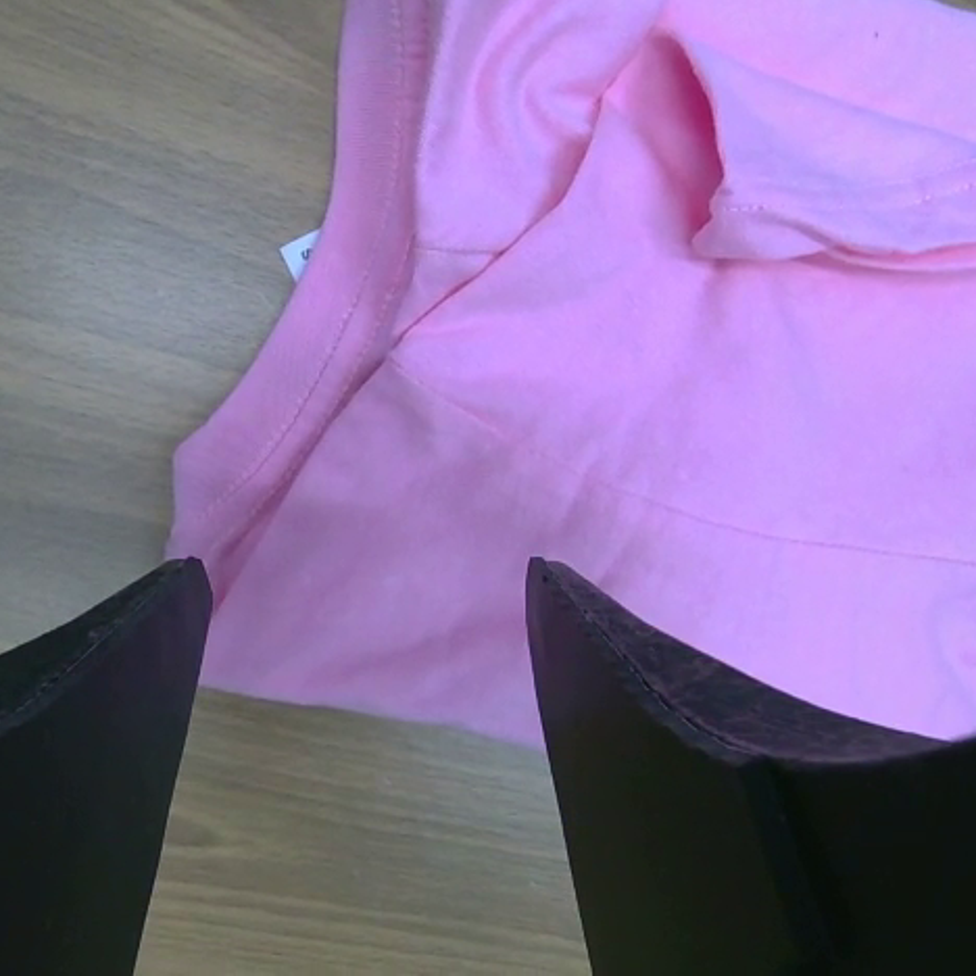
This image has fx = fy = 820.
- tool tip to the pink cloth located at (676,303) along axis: 90 mm
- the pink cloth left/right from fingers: Right by 79 mm
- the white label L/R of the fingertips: Left
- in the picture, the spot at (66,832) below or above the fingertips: Below
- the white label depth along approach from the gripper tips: 92 mm
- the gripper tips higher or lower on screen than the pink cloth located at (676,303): Lower
